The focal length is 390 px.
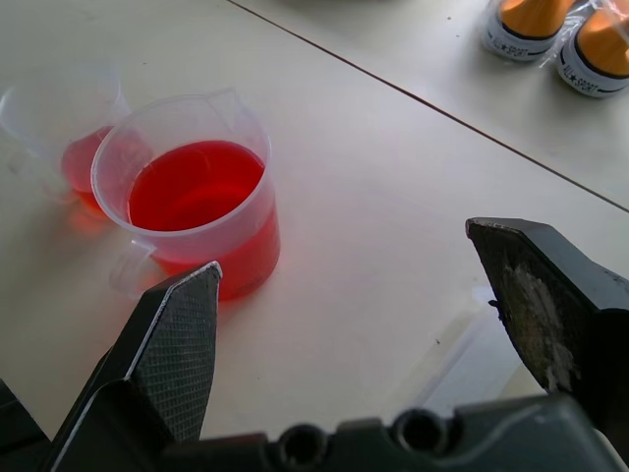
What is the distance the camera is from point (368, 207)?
278 millimetres

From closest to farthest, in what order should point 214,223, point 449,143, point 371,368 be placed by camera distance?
point 214,223 < point 371,368 < point 449,143

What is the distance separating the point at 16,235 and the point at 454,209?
0.300m

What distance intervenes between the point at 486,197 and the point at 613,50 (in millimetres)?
152

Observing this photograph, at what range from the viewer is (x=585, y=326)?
0.200 ft

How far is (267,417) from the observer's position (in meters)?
0.210

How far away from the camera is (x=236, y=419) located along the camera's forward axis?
209 mm

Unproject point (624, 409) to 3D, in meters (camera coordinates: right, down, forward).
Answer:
(0.049, 0.027, 0.059)

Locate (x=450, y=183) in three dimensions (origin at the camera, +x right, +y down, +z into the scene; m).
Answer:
(0.107, -0.039, 0.291)

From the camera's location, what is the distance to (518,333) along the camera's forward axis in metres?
0.082

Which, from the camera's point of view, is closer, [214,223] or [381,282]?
[214,223]

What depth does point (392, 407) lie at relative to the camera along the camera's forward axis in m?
0.217

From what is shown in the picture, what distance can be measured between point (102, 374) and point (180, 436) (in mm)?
18

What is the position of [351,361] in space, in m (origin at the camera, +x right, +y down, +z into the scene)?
(0.025, 0.074, 0.227)

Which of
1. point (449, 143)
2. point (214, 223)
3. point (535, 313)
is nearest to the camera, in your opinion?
point (535, 313)

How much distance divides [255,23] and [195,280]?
34.9 cm

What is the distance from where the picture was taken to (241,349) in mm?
225

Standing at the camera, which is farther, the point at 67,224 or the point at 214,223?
the point at 67,224

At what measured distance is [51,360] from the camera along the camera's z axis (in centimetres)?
22.3

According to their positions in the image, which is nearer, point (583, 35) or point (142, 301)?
point (142, 301)

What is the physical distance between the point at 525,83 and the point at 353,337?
0.279 metres

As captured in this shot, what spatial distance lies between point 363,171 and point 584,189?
0.170 m

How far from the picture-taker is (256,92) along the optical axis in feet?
1.055
